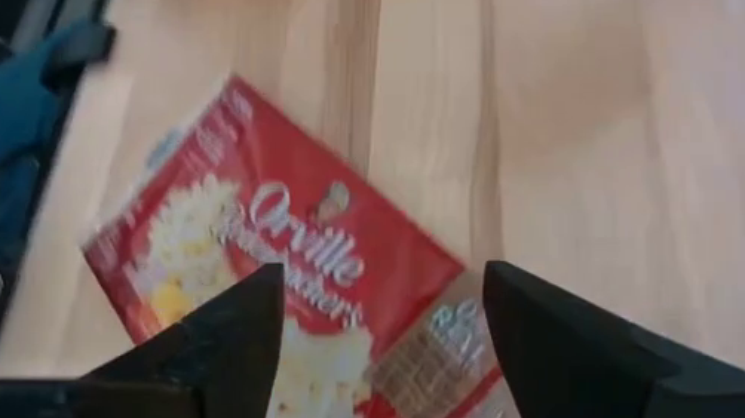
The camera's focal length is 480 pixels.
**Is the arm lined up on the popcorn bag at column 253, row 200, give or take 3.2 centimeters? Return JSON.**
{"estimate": false}

